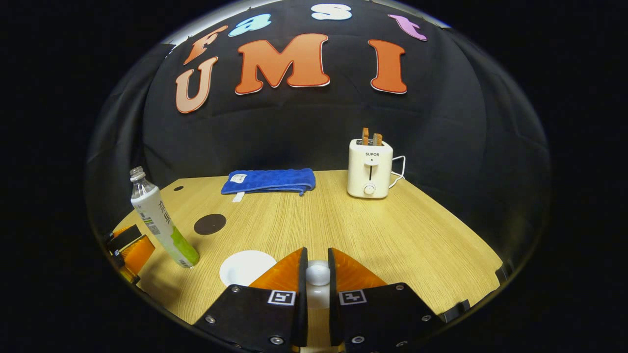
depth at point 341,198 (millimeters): 456
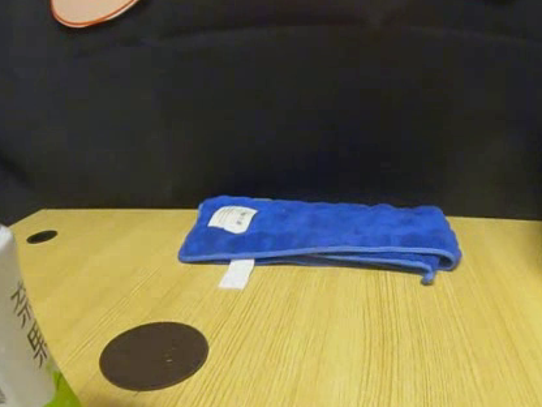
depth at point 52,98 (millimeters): 711
